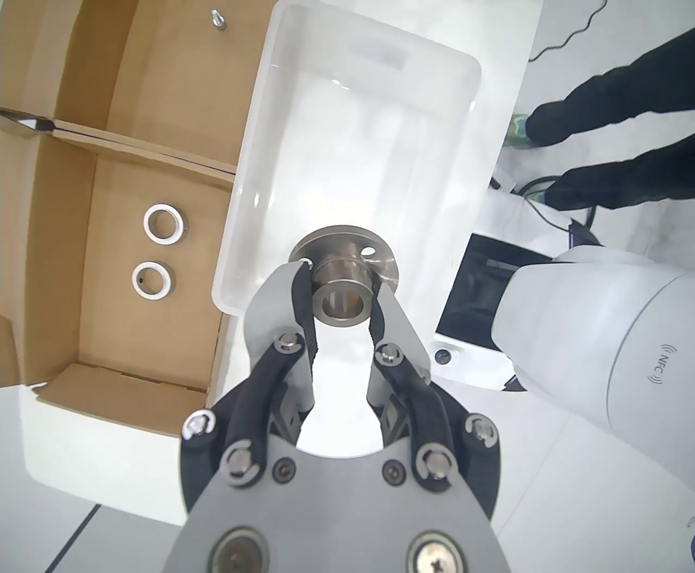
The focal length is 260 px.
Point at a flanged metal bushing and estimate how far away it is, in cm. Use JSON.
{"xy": [348, 259], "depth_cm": 11.9}
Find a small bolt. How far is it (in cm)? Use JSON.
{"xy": [219, 18], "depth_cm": 27.4}
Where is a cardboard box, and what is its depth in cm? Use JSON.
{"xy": [64, 161], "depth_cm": 27.1}
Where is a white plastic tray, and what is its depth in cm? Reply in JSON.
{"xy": [254, 161], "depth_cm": 25.5}
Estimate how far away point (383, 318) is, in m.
0.10
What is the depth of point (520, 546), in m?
1.40
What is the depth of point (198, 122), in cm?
30.5
